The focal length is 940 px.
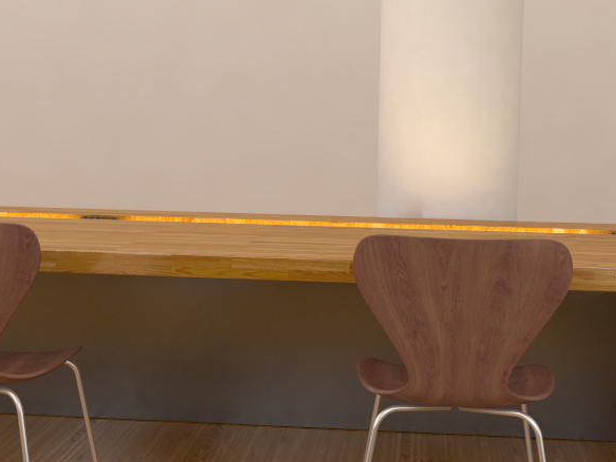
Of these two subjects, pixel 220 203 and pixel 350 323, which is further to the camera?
pixel 220 203

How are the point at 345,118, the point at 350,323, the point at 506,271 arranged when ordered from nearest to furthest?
the point at 506,271 → the point at 350,323 → the point at 345,118

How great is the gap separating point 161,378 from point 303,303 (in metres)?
0.47

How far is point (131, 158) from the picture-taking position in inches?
178

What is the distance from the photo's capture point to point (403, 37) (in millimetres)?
2652

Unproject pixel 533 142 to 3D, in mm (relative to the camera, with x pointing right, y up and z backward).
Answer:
(1048, 409, -4296)

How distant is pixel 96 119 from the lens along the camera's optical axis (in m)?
4.53

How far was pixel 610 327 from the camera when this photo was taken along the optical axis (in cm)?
258

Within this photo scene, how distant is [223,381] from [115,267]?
86 cm

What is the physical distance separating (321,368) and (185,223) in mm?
597

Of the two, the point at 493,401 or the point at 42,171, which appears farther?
the point at 42,171

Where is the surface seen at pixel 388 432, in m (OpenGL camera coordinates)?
(0.23, -0.57, -2.68)

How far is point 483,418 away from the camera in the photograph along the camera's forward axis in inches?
104

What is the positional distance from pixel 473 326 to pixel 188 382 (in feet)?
4.17

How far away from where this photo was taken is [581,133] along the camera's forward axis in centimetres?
427

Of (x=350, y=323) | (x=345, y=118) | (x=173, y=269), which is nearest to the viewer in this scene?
(x=173, y=269)

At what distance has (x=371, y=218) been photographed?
2601 millimetres

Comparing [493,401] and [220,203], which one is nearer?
[493,401]

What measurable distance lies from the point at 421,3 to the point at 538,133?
186 centimetres

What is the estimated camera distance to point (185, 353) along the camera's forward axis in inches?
107

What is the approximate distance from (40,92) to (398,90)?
7.99 ft

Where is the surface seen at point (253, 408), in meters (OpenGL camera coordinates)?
(-0.15, -0.51, -2.73)

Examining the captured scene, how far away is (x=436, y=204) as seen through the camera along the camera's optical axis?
2652 millimetres
